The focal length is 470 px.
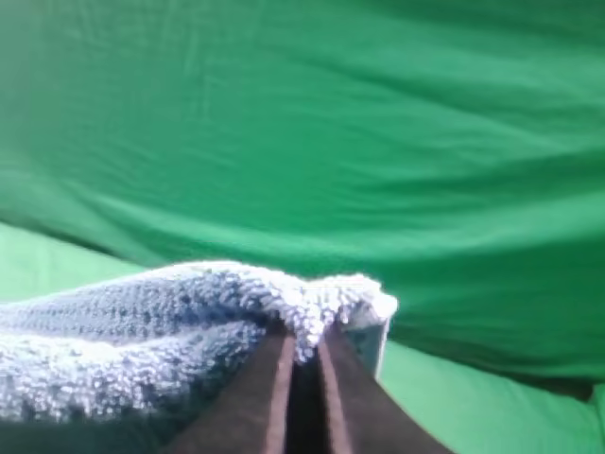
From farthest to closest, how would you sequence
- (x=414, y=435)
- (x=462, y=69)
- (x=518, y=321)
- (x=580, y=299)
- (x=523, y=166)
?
(x=518, y=321) > (x=580, y=299) > (x=523, y=166) > (x=462, y=69) > (x=414, y=435)

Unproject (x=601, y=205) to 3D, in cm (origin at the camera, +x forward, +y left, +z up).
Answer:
(37.0, -23.6, 0.8)

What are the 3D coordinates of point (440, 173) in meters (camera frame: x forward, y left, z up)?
(0.392, -0.117, 0.036)

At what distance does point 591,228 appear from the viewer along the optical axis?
0.39m

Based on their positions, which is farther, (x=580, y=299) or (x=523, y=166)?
(x=580, y=299)

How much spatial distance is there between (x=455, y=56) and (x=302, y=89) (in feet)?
0.38

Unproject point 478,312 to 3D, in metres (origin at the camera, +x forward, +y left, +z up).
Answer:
(0.507, -0.191, -0.104)

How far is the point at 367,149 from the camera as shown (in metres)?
0.40

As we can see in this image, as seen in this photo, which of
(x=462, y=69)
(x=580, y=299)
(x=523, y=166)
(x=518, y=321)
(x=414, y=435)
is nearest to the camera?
(x=414, y=435)

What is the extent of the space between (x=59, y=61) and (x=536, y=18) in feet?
1.24

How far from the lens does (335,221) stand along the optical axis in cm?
46.6

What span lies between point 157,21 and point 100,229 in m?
0.29

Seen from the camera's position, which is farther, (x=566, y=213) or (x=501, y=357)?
(x=501, y=357)

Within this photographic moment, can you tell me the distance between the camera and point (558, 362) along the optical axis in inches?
21.15

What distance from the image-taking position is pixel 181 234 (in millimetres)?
537

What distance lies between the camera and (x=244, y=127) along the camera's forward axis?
413 millimetres

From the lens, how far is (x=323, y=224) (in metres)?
0.47

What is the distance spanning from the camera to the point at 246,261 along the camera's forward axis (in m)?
0.54

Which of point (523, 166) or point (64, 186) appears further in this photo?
point (64, 186)

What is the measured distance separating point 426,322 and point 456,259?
0.381ft

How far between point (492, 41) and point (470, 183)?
12.2cm

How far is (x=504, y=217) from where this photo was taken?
1.328 ft

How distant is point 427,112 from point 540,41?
0.279 feet
